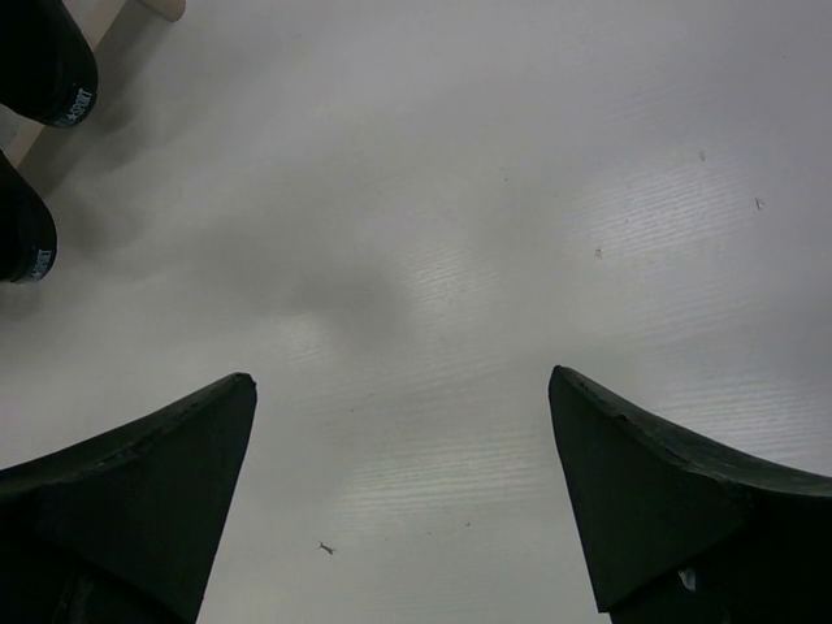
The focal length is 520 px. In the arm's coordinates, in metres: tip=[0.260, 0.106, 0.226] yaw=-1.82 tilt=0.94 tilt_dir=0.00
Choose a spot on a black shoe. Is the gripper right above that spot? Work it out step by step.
Black shoe: at (47, 61)
Going straight down, the gripper lands at: (511, 351)
Offset right in the picture ≈ -0.279 m
Offset up in the picture ≈ 0.193 m
Picture right, in the arm's axes = (cos(yaw), sin(yaw)) = (cos(-1.82), sin(-1.82)) = (-0.247, -0.969)
Picture up, in the arm's axes = (-sin(yaw), cos(yaw)) = (0.969, -0.247)
Move = offset right × picture right + offset up × picture up = -0.279 × (-0.247, -0.969) + 0.193 × (0.969, -0.247) = (0.256, 0.223) m
Target = tip + move = (0.260, 0.106) + (0.256, 0.223) = (0.516, 0.329) m
Length of the move = √(0.256² + 0.223²) = 0.340 m
Lined up (within 0.02 m)? 0.340 ≥ 0.02, so no
